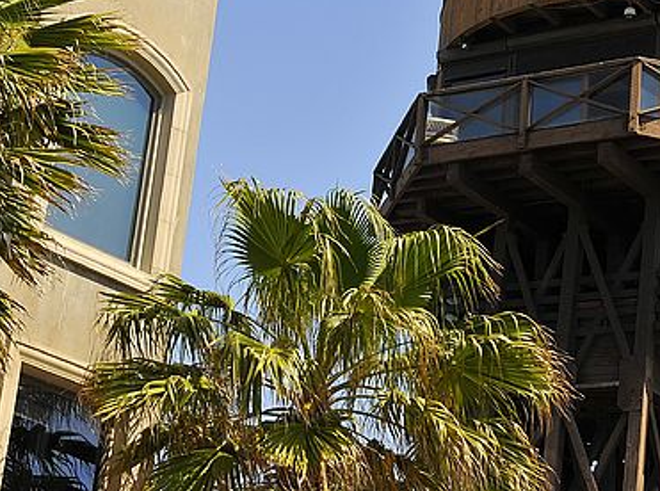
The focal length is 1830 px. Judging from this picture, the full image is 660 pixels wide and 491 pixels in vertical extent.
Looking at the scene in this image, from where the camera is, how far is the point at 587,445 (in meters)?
32.9

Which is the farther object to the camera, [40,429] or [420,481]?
[40,429]

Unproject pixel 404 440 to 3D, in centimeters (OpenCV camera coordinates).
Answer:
(68, 177, 1682)

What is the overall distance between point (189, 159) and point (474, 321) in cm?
527

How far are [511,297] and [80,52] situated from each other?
17.3 meters

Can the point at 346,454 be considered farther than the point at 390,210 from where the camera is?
No

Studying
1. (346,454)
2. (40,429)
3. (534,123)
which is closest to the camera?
(346,454)

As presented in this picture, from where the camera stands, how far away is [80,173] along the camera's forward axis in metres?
21.6

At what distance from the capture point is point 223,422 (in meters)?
16.8

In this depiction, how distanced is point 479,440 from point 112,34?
16.3ft

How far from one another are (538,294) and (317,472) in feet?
51.1

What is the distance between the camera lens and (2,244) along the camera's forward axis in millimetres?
15270

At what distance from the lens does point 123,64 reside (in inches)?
853

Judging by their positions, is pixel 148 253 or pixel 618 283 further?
pixel 618 283

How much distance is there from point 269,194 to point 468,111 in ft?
43.3

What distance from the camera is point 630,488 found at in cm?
2840

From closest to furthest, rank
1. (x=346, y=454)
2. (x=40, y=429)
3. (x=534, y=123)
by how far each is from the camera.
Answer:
(x=346, y=454)
(x=40, y=429)
(x=534, y=123)

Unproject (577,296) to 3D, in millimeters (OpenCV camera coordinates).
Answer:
(4100, 832, 30669)

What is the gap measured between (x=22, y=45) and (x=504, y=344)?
18.1 ft

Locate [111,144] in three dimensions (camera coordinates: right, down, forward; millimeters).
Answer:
(-2095, -960, 17417)

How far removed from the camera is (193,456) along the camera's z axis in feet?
54.2

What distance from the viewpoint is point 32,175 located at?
14957mm

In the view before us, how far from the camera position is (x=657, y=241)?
97.7 ft
